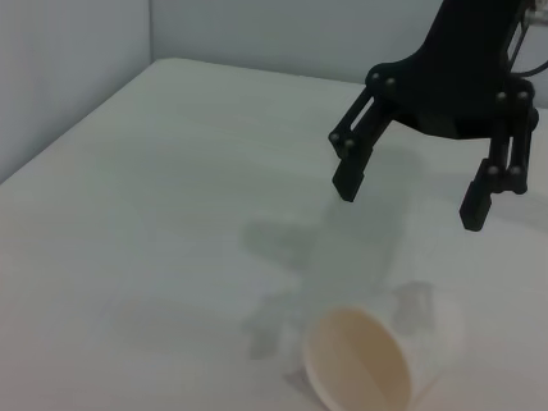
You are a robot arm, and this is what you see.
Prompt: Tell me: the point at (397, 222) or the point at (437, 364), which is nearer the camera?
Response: the point at (437, 364)

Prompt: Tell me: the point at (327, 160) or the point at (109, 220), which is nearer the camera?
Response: the point at (109, 220)

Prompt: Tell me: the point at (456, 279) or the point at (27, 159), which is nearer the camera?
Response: the point at (456, 279)

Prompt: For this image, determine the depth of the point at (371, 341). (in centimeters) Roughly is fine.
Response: 46 centimeters

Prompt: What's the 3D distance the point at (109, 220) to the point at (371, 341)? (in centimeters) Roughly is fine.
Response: 25 centimeters

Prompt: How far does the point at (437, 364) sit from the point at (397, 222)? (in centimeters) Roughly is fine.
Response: 17 centimeters

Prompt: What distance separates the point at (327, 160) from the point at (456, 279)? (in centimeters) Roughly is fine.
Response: 20 centimeters

